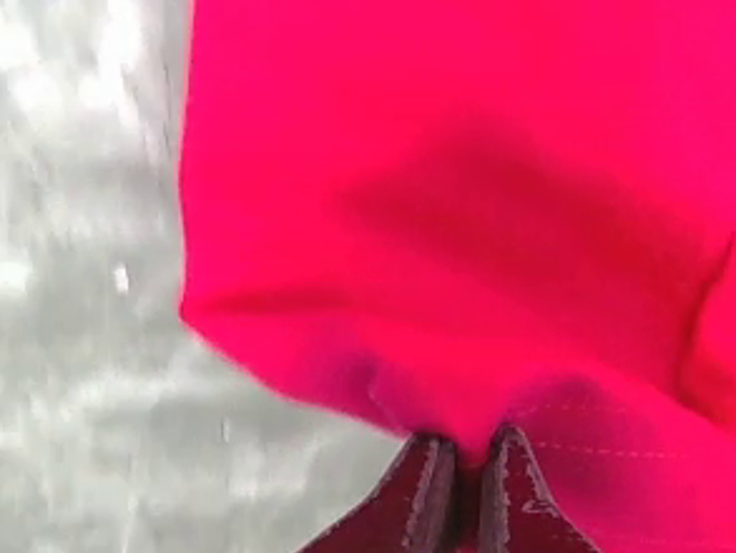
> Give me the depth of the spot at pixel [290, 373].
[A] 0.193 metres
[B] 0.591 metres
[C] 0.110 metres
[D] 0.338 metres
A
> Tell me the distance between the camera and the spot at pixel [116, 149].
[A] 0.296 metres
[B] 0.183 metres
B
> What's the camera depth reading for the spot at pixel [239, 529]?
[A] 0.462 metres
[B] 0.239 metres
B
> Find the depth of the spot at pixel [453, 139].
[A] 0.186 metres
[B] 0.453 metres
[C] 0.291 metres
A
